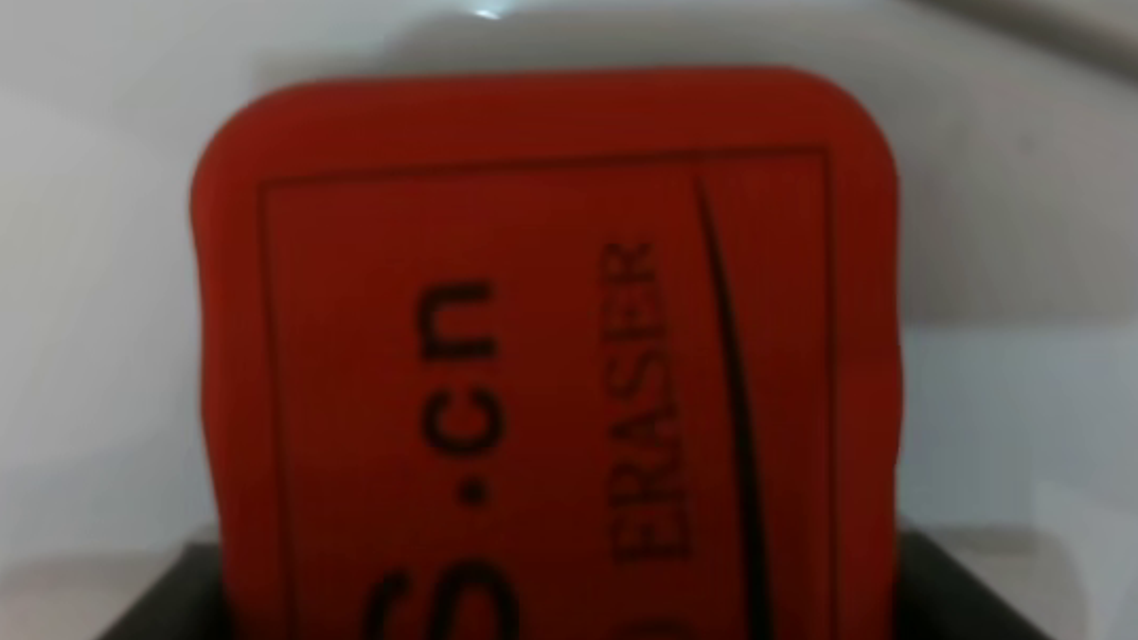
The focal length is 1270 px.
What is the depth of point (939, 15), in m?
0.115
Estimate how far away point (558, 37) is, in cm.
11.4
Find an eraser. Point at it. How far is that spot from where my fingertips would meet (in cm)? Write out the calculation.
Where the fingertips would meet: at (566, 613), depth ≈ 12.0 cm
Eraser: at (543, 405), depth ≈ 9.9 cm
Ahead = object depth - fingertip depth = 9.9 - 12.0 = -2.1 cm
Right of the fingertips ≈ -0.3 cm
Down from the fingertips ≈ -2.1 cm
Straight-line distance = sqrt(ahead^2 + right^2 + down^2) = sqrt((-2.1)^2 + (-0.3)^2 + (-2.1)^2) = 3.0 cm
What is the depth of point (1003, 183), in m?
0.118
